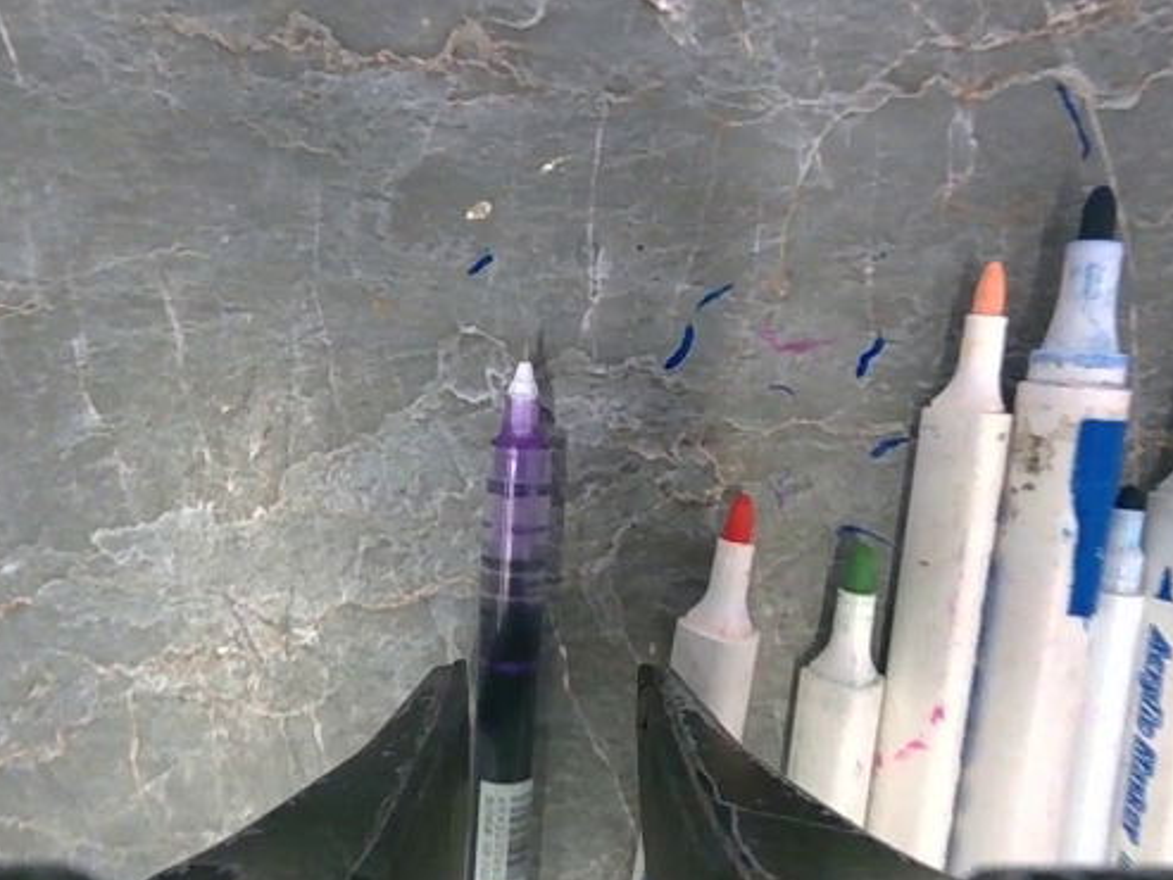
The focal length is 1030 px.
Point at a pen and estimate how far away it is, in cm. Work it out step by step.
Location: (967, 422)
Edge pixels: (901, 555), (988, 568)
Apparent size = sqrt((988 - 901)^2 + (568 - 555)^2) = 88 px
True size ≈ 1.2 cm
Depth = focal length * true size / apparent size = 1030 * 1.2 / 88 = 14.0 cm
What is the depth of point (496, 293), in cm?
15.0
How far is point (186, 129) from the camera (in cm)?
14.6
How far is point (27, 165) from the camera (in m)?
0.148
